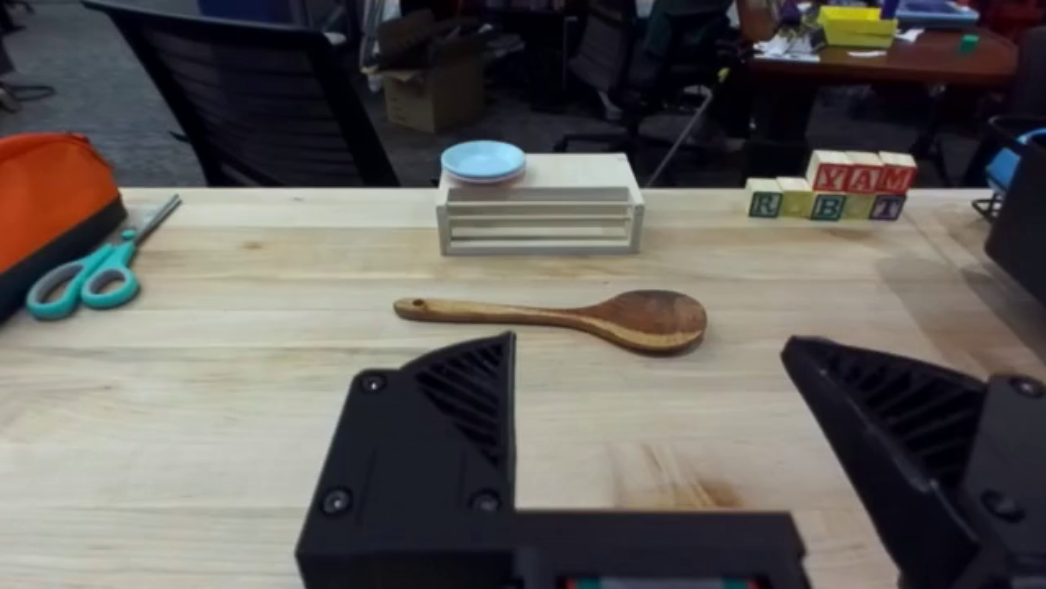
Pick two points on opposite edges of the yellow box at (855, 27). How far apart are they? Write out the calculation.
Real span ≈ 18.3 cm
Opposite edges: (822, 27), (896, 27)
Apparent span = 896 - 822 = 74 px
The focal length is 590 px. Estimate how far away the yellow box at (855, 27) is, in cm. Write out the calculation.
Distance = focal length · real span / apparent span = 590 · 18.3 / 74 = 145.9 cm
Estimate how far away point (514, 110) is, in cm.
337.8
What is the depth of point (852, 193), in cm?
58.7
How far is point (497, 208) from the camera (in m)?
0.54
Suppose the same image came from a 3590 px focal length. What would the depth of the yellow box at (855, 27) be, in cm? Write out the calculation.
Distance = focal length · real span / apparent span = 3590 · 18.3 / 74 = 887.8 cm
